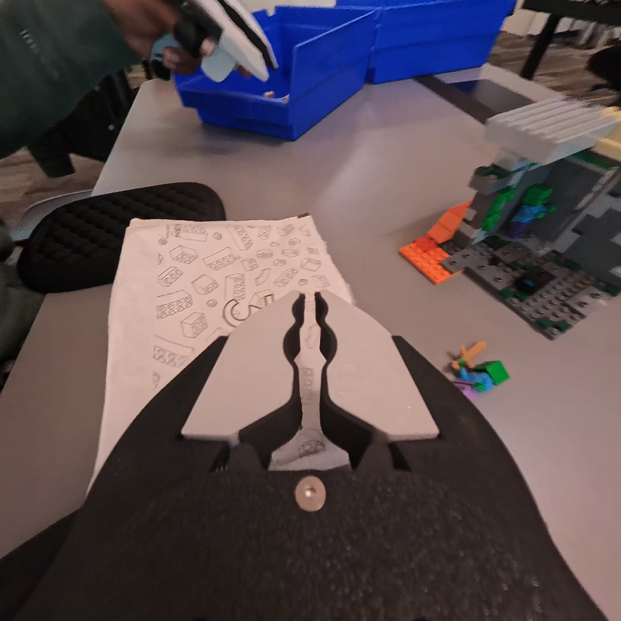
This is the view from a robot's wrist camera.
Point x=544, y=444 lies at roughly 0.149 metres from the camera.
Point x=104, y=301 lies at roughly 0.221 metres from the camera.
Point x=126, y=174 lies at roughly 0.345 metres from the camera.
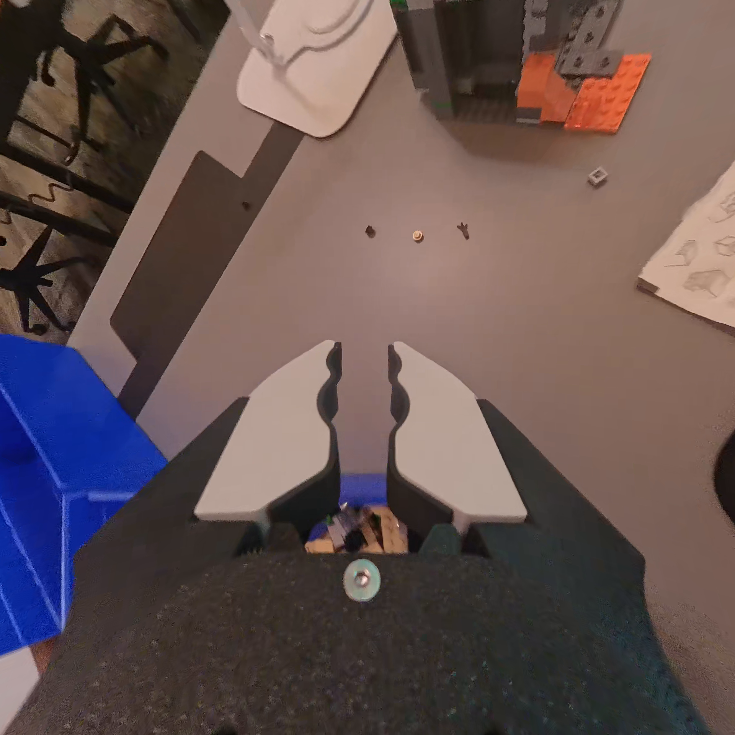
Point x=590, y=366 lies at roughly 0.201 metres from the camera.
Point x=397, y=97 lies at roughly 0.270 metres from the camera.
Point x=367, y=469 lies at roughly 0.258 metres from the camera.
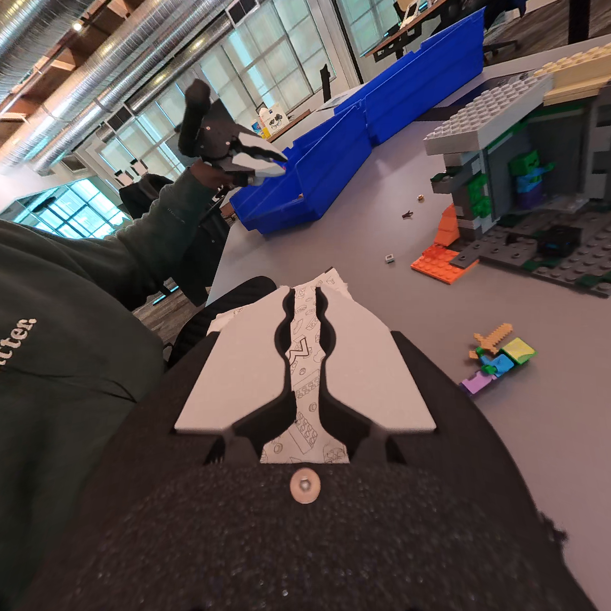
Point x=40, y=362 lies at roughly 0.232 metres from the camera.
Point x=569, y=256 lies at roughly 0.175 metres from the camera.
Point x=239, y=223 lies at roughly 0.819 metres from the camera.
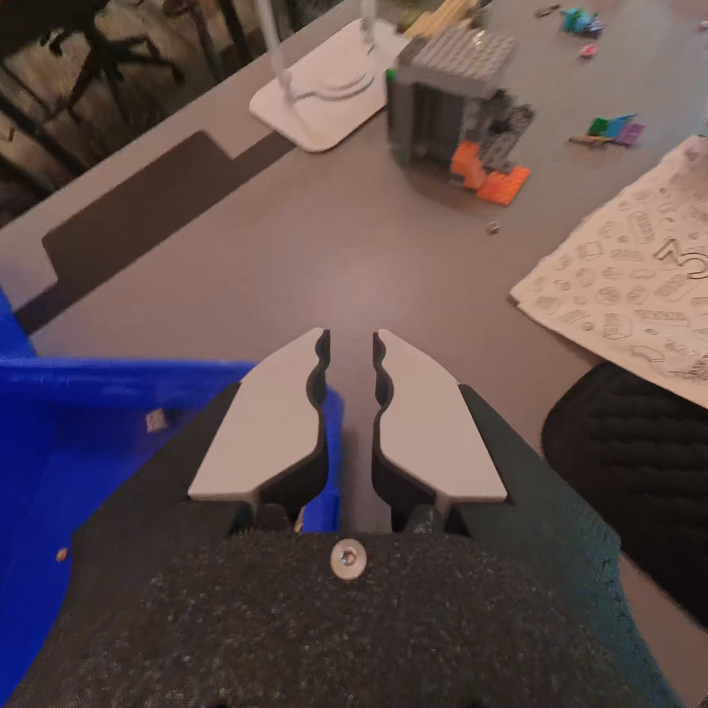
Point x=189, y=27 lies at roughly 1.879 metres from the camera.
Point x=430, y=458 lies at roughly 0.071 metres from the camera.
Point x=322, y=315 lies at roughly 0.287 metres from the camera.
